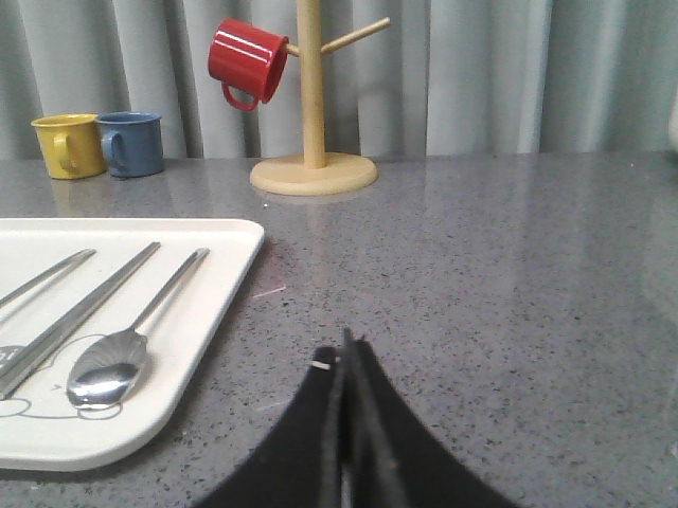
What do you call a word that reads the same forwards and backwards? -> A palindrome
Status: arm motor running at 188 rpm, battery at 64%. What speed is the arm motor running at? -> The arm motor is running at 188 rpm.
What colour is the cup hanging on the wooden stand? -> Red
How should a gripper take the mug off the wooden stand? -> Grip the mug gently but firmly and slide it off along its peg, without tipping the stand.
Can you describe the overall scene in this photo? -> A speckled grey surface holds a pale tray with metal cutlery in it. Behind it are some mugs and a wooden mug stand, with a pale, ridged backdrop at the rear.
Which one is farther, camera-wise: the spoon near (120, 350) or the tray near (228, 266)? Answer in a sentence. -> Ranking the spoon near (120, 350) and the tray near (228, 266) by depth, the farther comes out as the tray.
